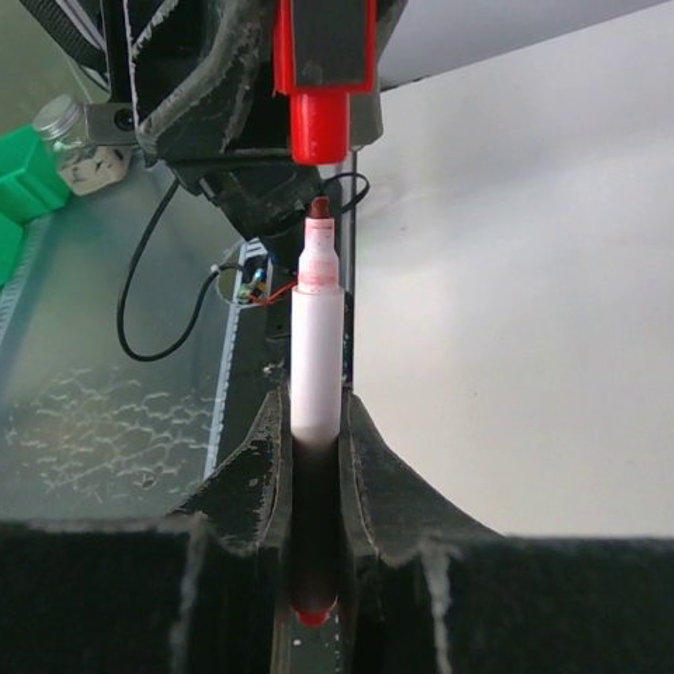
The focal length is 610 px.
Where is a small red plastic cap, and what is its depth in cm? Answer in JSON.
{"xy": [318, 106], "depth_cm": 8.5}
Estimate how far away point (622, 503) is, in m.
0.387
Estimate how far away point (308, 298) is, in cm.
10.1
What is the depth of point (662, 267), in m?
0.466
